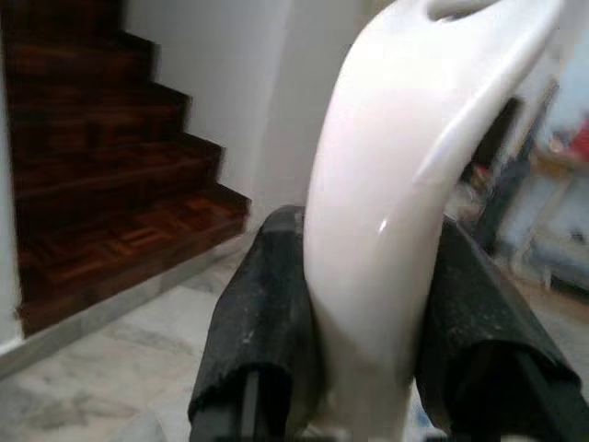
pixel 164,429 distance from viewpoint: 866mm
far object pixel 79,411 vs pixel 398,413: pixel 79,411
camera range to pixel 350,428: 66mm
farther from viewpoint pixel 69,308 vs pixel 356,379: pixel 69,308
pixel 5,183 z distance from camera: 776mm
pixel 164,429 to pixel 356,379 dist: 983mm
